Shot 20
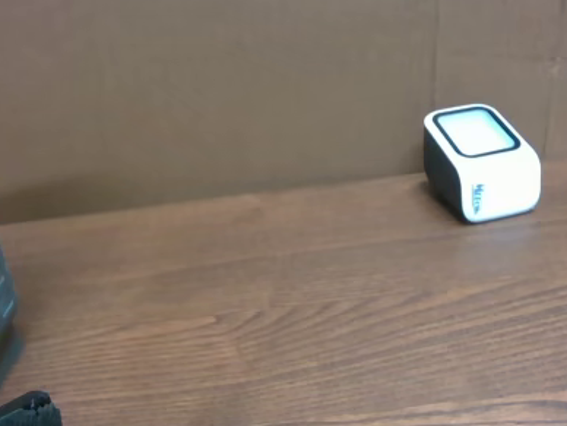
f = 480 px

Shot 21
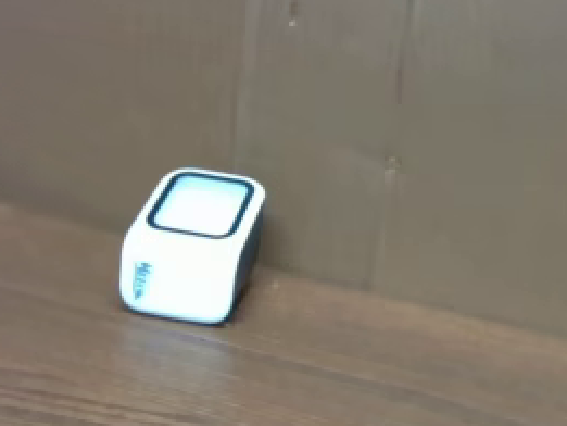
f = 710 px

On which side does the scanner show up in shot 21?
Left

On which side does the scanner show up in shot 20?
Right

